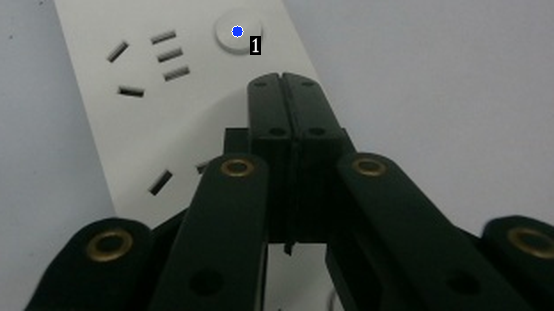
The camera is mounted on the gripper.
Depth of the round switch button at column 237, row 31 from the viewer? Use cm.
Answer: Roughly 11.7 cm.
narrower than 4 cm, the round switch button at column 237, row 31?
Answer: yes
